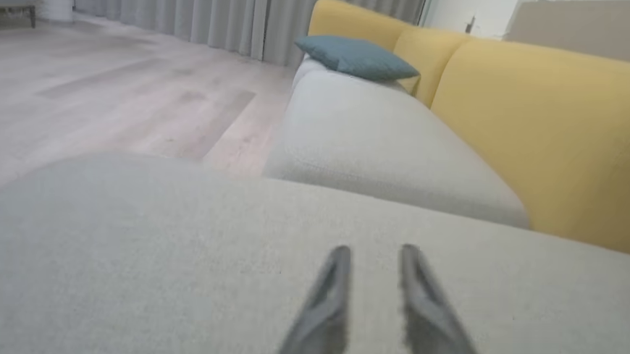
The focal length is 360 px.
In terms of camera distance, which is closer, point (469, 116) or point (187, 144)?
point (469, 116)

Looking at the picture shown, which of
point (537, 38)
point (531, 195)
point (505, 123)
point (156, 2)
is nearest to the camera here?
point (531, 195)

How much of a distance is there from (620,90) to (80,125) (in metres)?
1.62

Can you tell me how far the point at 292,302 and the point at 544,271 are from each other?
12.19 inches

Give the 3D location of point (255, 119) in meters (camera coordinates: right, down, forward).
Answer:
(-0.301, -0.294, 1.972)

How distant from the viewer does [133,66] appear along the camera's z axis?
2.33 metres

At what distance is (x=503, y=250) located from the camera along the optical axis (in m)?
0.41

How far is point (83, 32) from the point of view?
2845mm

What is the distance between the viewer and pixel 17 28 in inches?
99.51

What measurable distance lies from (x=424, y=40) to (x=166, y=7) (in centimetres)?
260.4

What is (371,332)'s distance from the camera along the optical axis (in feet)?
0.81

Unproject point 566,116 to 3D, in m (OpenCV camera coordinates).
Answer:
(0.564, -0.142, 0.736)

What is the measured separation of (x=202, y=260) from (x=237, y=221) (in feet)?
0.23

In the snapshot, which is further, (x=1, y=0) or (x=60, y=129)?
(x=1, y=0)

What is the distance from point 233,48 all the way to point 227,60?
0.50 m

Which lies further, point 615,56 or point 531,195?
point 615,56

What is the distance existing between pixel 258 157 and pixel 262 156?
18 mm

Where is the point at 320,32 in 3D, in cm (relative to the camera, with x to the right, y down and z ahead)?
(5.4, -109.4, 287.7)

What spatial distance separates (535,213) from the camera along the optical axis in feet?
2.43

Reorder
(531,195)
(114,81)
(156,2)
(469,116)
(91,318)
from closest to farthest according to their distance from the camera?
(91,318) → (531,195) → (469,116) → (114,81) → (156,2)

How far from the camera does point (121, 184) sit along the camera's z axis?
39.8cm

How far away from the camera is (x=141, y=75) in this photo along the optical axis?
7.223 ft

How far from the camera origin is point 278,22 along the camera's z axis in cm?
364.1
